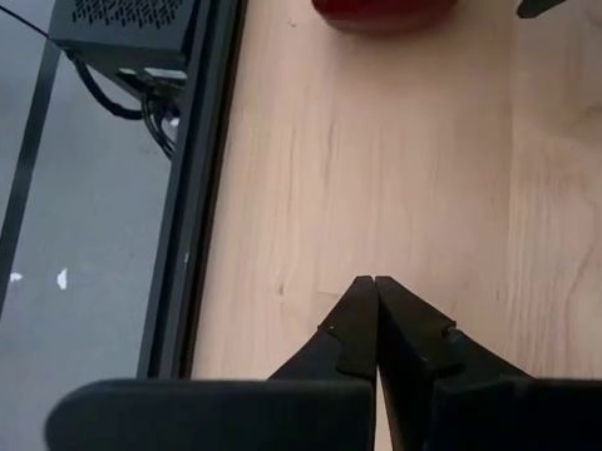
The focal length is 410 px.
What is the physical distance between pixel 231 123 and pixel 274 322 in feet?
0.387

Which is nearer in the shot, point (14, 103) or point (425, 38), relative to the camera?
point (425, 38)

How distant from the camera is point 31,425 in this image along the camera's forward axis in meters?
1.237

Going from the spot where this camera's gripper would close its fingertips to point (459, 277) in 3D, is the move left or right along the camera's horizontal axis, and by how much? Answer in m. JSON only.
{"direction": "right", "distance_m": 0.058}

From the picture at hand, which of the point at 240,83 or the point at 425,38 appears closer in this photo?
the point at 425,38

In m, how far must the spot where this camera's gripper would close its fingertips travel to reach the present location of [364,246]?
0.104

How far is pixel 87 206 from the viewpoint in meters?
1.312

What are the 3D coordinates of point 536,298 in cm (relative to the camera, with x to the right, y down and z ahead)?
(11.2, 3.5, 18.3)

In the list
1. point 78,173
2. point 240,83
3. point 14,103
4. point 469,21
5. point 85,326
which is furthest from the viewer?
point 14,103

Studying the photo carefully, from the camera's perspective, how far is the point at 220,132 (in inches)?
9.43

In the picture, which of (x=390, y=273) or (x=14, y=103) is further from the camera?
(x=14, y=103)

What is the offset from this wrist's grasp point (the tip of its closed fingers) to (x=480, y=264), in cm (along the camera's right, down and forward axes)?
(6.8, -0.1, 8.5)

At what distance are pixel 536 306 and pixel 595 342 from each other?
2.9 cm

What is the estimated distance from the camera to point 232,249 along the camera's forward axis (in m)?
0.230

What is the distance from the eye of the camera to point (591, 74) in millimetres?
193

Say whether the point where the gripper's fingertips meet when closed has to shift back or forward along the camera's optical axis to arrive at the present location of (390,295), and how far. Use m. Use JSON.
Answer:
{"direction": "back", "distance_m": 0.019}

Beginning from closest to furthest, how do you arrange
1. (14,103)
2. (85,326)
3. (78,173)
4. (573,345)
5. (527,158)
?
(573,345) < (527,158) < (85,326) < (78,173) < (14,103)

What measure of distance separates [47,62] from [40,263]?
69.1cm

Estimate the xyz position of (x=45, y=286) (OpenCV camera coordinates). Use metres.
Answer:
(-0.773, 0.186, 1.306)

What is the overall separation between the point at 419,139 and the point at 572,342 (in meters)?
0.124

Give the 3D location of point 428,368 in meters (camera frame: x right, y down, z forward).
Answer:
(0.020, 0.022, 0.061)

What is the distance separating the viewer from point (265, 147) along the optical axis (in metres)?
0.236

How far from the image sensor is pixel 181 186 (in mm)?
225

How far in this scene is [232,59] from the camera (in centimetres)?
24.5

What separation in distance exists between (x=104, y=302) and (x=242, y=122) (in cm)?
116.7

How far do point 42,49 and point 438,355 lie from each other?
70.61 inches

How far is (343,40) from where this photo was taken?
235mm
